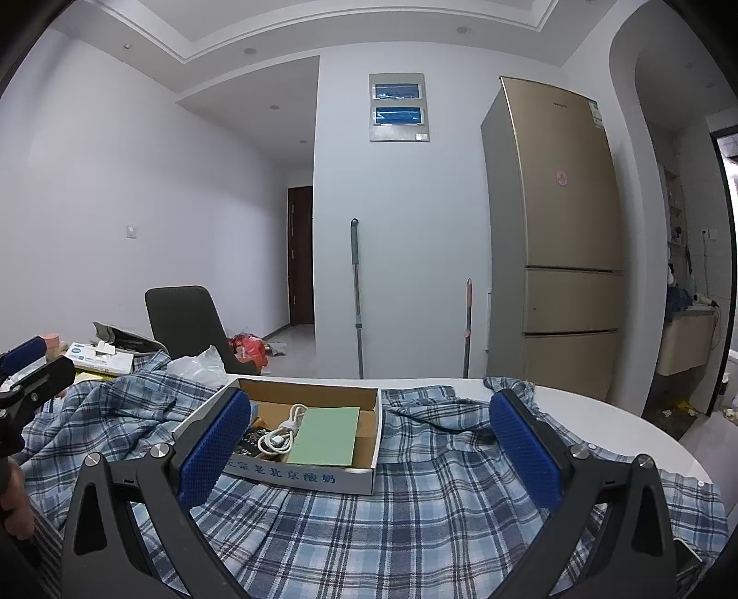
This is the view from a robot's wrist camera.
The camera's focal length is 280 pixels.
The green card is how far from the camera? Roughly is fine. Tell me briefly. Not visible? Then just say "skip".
Somewhere near 29 centimeters.
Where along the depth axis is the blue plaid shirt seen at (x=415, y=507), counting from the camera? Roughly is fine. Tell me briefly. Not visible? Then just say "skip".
Around 22 centimeters.
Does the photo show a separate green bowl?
nope
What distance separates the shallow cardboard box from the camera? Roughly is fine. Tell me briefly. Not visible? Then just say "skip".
24 centimeters.
